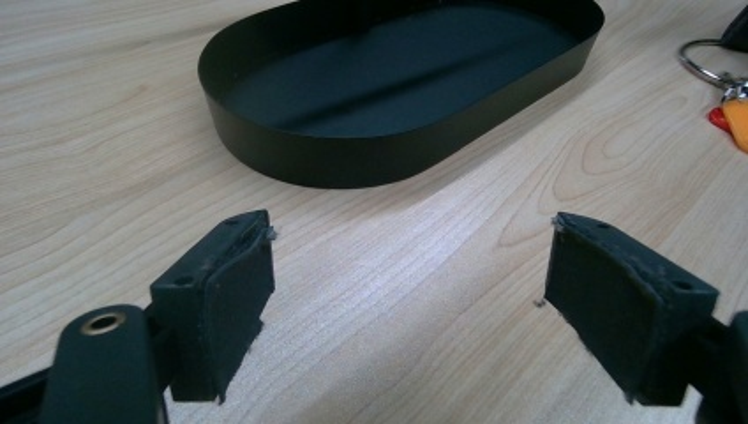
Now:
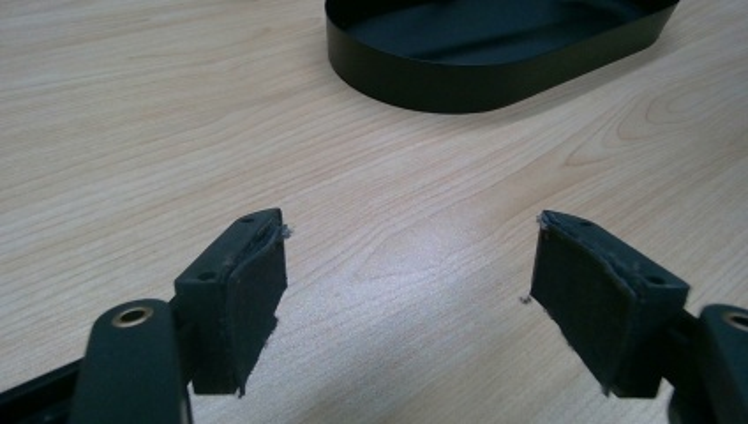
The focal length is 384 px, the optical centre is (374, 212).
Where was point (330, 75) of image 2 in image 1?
[217, 146]
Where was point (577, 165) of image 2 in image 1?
[512, 244]
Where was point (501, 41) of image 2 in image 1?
[420, 81]
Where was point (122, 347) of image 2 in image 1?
on the gripper
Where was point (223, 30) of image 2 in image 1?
[85, 94]
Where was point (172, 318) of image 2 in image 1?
on the gripper
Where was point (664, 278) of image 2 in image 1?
on the gripper
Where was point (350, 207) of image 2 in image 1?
hidden
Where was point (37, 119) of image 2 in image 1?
out of view
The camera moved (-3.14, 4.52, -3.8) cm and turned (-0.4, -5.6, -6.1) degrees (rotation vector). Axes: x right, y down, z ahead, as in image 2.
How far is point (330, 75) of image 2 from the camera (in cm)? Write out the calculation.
Match in image 1: (217, 146)
Lens distortion: small
Without the rotation = (217, 146) rotated by (0.4, 5.6, 6.1) degrees = (267, 132)
Shift in x = 267 − 330 = -63 px
Pixels from centre = 267 − 374 = -107 px
Depth = (focal length × move right − pixels from centre × move ahead) / shift = (384 × (-3.14) − (-107) × (-3.8)) / (-63) = (-1205.76 − 406.6) / (-63) = -1612.36 / (-63) = 25.6 cm
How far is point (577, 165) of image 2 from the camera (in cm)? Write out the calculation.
Match in image 1: (512, 244)
Lens distortion: small
Without the rotation = (512, 244) rotated by (0.4, 5.6, 6.1) degrees = (552, 260)
Shift in y = 260 − 165 = 95 px
Pixels from centre = 260 − 212 = 48 px
Depth = (focal length × move down − pixels from centre × move ahead) / shift = (384 × 4.52 − 48 × (-3.8)) / 95 = (1735.68 − (-182.4)) / 95 = 1918.08 / 95 = 20.2 cm
